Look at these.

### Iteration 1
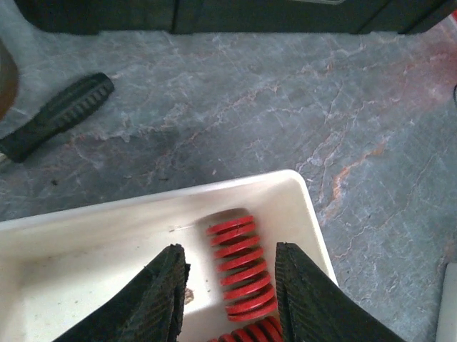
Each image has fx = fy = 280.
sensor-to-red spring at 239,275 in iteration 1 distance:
148 mm

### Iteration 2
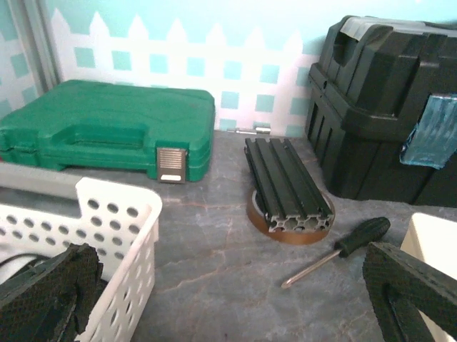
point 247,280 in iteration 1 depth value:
151 mm
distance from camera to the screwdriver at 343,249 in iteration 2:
260 mm
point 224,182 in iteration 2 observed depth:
355 mm
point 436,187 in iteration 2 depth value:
326 mm
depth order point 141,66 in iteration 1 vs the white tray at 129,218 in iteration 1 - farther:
point 141,66 in iteration 1
